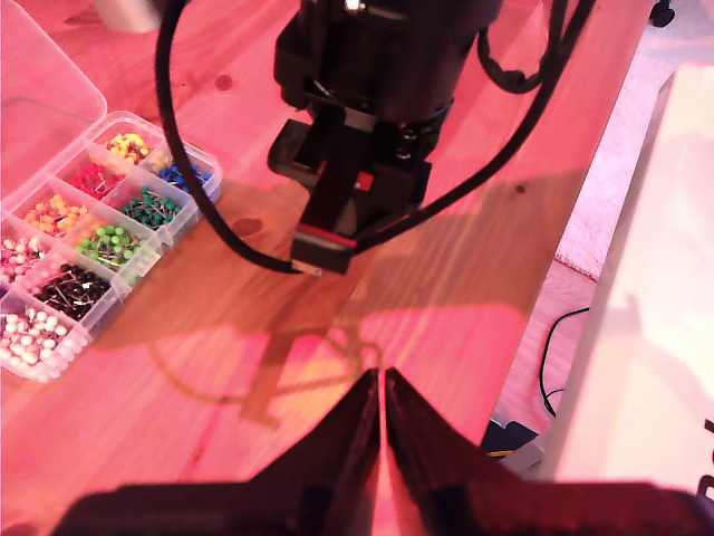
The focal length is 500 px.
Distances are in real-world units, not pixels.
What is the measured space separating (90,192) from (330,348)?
136mm

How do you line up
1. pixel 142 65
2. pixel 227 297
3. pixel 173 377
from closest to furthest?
pixel 173 377 < pixel 227 297 < pixel 142 65

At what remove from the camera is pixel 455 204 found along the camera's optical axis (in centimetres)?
29.2

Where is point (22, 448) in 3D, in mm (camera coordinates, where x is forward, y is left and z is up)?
(193, 131, -67)

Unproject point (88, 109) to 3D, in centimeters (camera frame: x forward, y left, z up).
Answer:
(27.2, 14.8, 8.8)

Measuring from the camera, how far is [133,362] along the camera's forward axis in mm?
216

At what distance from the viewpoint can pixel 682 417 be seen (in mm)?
237

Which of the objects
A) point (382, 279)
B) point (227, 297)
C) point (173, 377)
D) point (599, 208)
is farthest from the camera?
point (599, 208)

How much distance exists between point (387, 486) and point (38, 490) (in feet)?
0.44

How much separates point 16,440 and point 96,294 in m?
0.06

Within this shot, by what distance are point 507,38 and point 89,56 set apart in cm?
28.0

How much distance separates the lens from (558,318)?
1237mm

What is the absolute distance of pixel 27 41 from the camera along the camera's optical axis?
236mm

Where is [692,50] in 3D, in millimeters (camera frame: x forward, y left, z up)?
(1939, -1260, 858)

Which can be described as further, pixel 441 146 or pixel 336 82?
pixel 441 146

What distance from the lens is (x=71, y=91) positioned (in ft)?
0.91

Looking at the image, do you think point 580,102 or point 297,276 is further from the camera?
point 580,102

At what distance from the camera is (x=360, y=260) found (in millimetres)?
262

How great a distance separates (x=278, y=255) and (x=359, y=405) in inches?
6.17

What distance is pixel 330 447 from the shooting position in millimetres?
90

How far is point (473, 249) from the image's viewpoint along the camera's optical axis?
28.0 centimetres

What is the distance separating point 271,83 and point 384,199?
0.17m

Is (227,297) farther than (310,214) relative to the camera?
Yes
